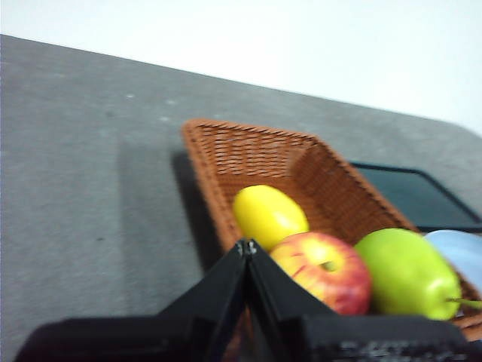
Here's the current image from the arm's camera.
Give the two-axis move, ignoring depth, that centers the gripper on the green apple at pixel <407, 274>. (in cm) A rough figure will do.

Right by 11 cm, down by 7 cm

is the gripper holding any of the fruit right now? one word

No

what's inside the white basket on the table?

basket is brown, it holds fruit

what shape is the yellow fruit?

It's a rounded oval.

